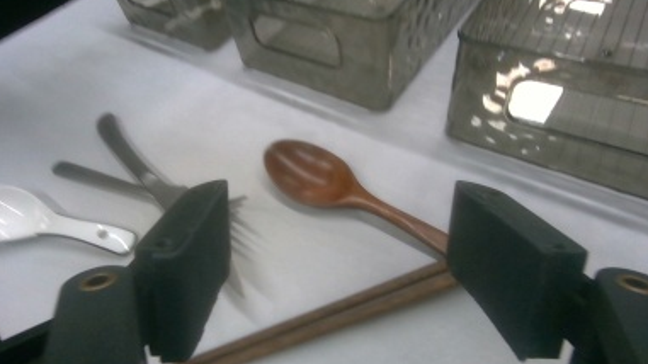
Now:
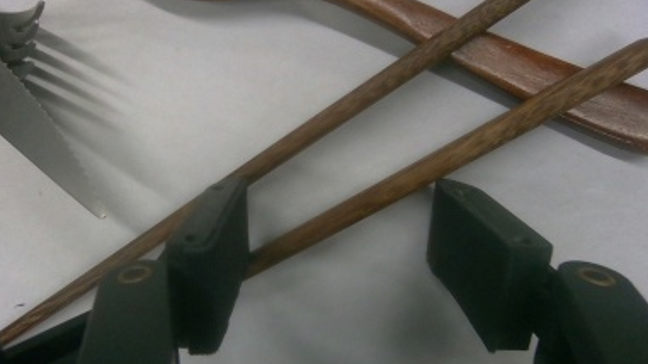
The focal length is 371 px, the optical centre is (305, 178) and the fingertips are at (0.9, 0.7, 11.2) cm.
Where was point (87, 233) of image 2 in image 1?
[226, 326]
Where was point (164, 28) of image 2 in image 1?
[287, 216]
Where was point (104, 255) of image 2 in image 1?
[236, 337]
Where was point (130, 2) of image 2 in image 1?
[273, 202]
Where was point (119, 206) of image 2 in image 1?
[248, 308]
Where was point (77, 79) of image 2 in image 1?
[237, 234]
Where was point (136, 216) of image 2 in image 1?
[259, 318]
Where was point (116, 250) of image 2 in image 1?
[244, 335]
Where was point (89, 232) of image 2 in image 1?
[228, 325]
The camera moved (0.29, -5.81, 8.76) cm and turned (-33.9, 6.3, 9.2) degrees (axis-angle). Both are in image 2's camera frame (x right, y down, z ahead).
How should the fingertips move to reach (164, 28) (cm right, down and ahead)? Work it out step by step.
In image 1: (287, 216)
Lens distortion: small
Without the rotation = (287, 216) rotated by (33.9, -6.3, -9.2) degrees = (227, -13)
Shift in x = 227 - 164 = 63 px
Pixels from centre = 227 - 305 = -78 px
Depth = (focal length * move right - pixels from centre * move ahead) / shift = (371 * 0.29 - (-78) * 8.76) / 63 = (107.59 - (-683.28)) / 63 = 790.87 / 63 = 12.6 cm
Right of the camera = (x - centre x) * depth / focal length = (164 - 305) * 12.6 / 371 = -4.8 cm
Down from the camera = (y - centre y) * depth / focal length = (28 - 178) * 12.6 / 371 = -5.1 cm
From the fingertips = (right, down, depth) - fingertips = (-4.8, -5.1, 12.6) - (0.9, 0.7, 11.2) = (-5.7, -5.8, 1.4) cm
Between the fingers? no
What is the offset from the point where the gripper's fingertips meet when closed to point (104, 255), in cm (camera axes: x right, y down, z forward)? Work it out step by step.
In image 1: (236, 337)
Lens distortion: small
Without the rotation = (236, 337) rotated by (33.9, -6.3, -9.2) degrees = (206, 121)
Shift in y = 121 - 255 = -134 px
Pixels from centre = 121 - 178 = -57 px
Depth = (focal length * move down - pixels from centre * move ahead) / shift = (371 * (-5.81) - (-57) * 8.76) / (-134) = (-2155.51 - (-499.32)) / (-134) = -1656.19 / (-134) = 12.4 cm
Right of the camera = (x - centre x) * depth / focal length = (104 - 305) * 12.4 / 371 = -6.7 cm
Down from the camera = (y - centre y) * depth / focal length = (255 - 178) * 12.4 / 371 = 2.6 cm
From the fingertips = (right, down, depth) - fingertips = (-6.7, 2.6, 12.4) - (0.9, 0.7, 11.2) = (-7.6, 1.9, 1.2) cm
Between the fingers? no
